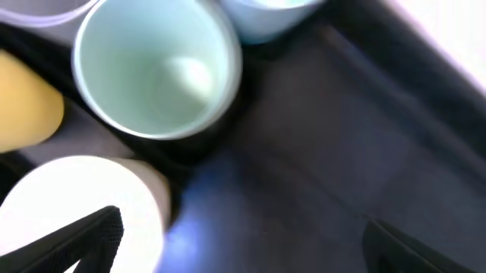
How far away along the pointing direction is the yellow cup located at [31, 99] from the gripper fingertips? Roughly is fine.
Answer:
Around 0.07 m.
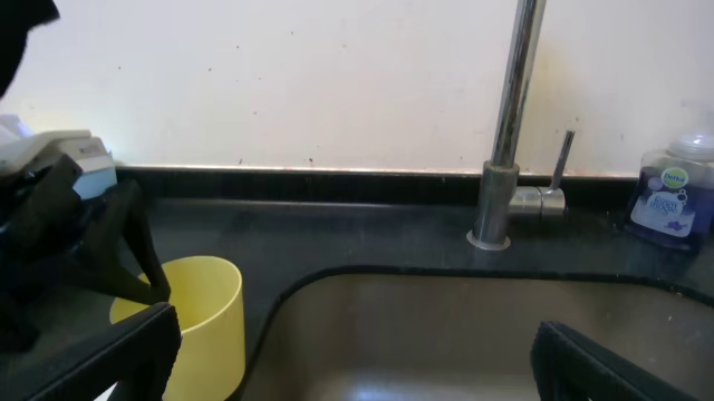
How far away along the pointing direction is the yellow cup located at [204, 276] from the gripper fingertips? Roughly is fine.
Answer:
Around 0.15 m.
